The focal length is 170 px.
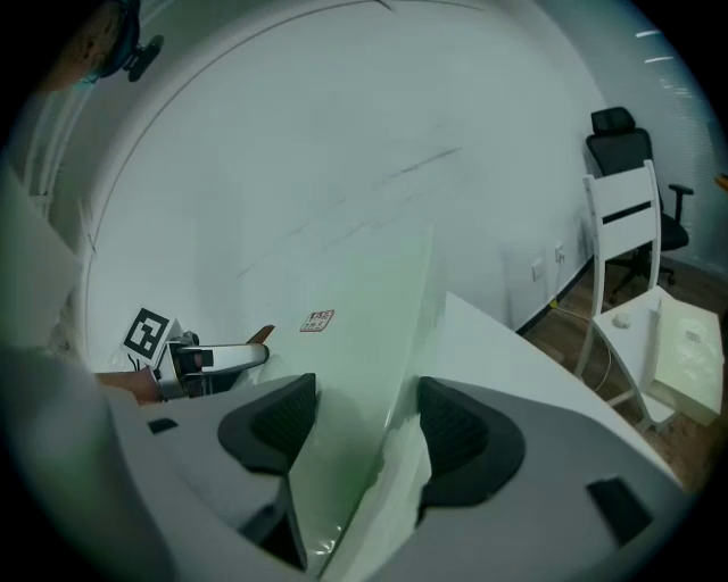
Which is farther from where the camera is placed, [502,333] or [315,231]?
[315,231]

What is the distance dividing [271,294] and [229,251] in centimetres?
24.3

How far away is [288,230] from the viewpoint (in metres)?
0.564

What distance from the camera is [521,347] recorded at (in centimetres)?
17.9

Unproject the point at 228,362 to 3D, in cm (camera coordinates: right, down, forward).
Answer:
(-15.1, 7.8, 15.1)

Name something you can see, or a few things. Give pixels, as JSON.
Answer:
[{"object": "folder", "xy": [365, 318]}]

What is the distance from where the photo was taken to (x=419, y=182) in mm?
548

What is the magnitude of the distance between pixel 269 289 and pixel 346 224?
1.268 ft

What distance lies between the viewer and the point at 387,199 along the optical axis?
0.561 metres

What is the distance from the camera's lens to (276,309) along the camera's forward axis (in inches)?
25.54

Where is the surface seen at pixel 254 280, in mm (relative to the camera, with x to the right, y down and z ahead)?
(-439, -42, 605)

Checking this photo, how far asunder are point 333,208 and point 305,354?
0.547m

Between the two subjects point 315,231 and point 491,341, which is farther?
point 315,231

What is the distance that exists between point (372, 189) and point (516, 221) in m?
0.676

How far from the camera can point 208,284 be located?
58.8 centimetres

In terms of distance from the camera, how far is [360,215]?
1.873 ft

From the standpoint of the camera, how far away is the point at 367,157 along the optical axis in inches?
20.08
